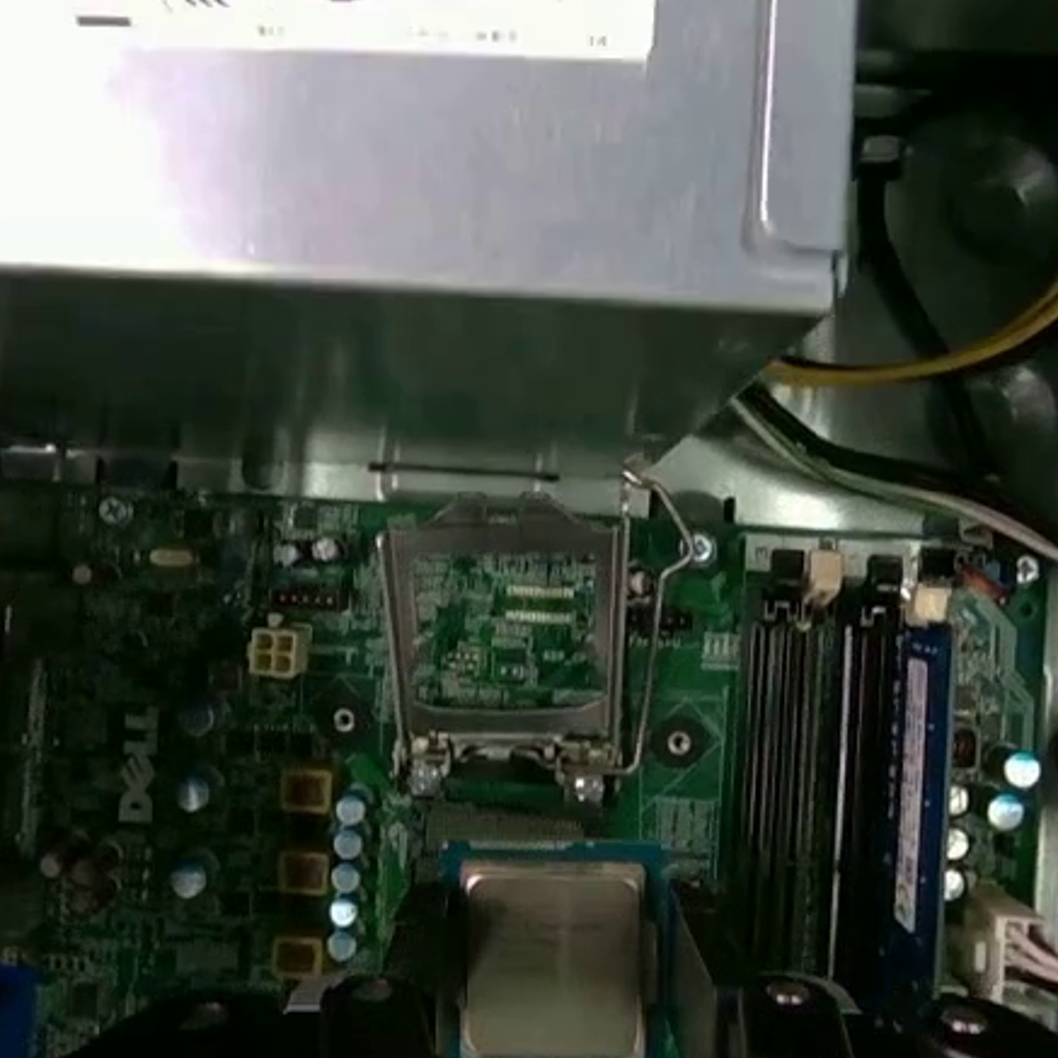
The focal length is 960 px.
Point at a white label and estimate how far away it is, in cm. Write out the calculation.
Location: (519, 3)
Opposite edges: (73, 4), (654, 4)
Apparent span = 654 - 73 = 581 px
True span: about 4.7 cm
Distance = focal length * true span / apparent span = 960 * 4.7 / 581 = 7.8 cm
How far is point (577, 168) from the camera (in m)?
0.075
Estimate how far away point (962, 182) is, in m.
0.226
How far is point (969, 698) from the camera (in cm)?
21.0
